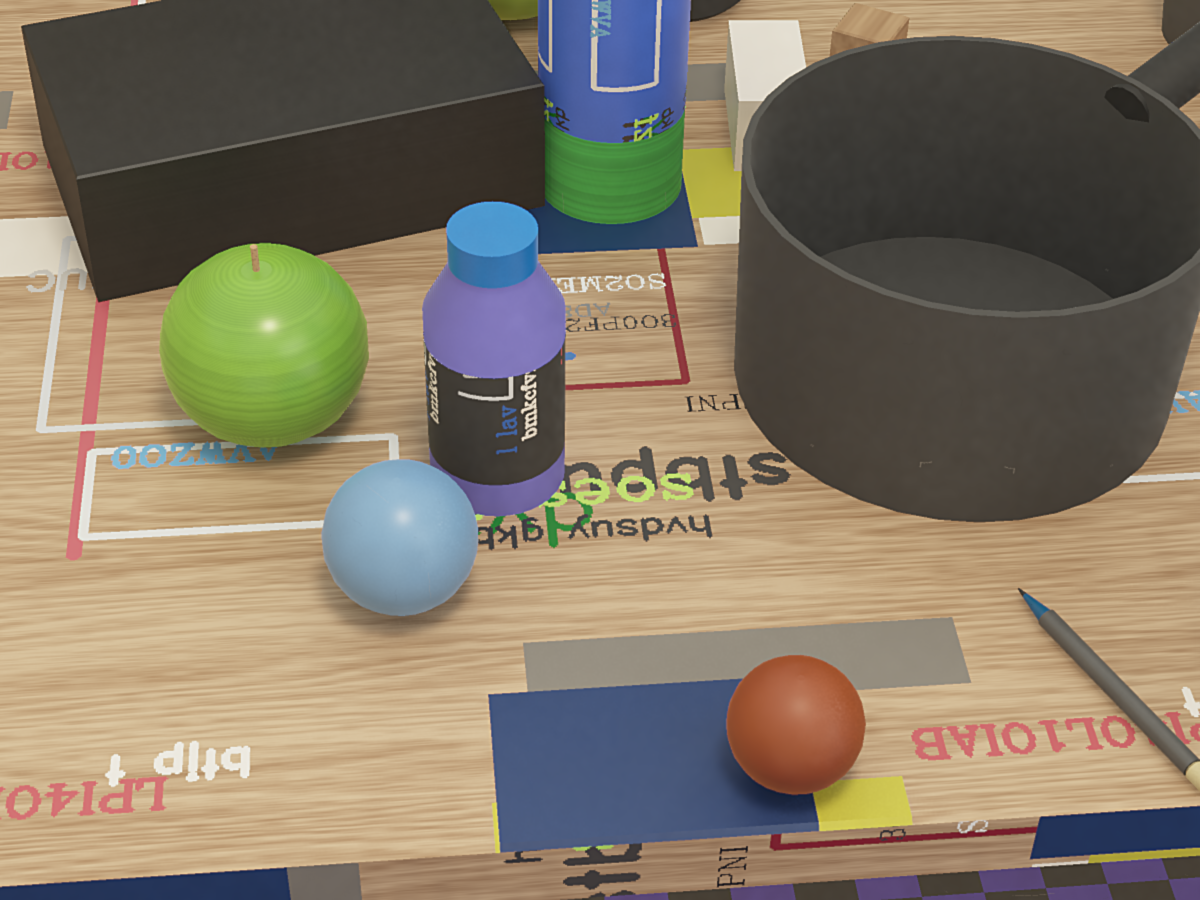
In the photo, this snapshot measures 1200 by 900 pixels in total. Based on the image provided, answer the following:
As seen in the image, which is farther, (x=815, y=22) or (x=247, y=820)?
(x=815, y=22)

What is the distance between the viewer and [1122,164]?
83.5 cm

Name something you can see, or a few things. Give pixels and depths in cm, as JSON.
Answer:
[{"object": "bottle", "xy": [496, 363], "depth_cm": 73.0}]

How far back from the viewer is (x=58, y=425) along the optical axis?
2.654ft

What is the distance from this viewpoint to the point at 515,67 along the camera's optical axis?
881 mm

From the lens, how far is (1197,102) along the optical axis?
978 millimetres

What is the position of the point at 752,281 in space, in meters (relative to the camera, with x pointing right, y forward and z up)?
(0.054, 0.780, 0.060)

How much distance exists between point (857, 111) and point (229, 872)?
0.379 meters

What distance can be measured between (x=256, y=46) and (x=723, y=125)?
20.6 cm

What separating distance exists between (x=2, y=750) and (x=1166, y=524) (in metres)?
0.403

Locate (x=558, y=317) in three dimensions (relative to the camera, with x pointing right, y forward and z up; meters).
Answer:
(-0.014, 0.738, 0.044)

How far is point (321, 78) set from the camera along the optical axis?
2.864ft

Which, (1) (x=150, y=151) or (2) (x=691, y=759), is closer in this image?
(2) (x=691, y=759)

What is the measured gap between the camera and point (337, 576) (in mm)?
720

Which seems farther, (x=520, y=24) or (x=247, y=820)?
(x=520, y=24)

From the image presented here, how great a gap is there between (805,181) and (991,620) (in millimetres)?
201

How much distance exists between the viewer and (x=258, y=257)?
0.764 m

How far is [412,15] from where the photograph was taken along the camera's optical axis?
0.909 m
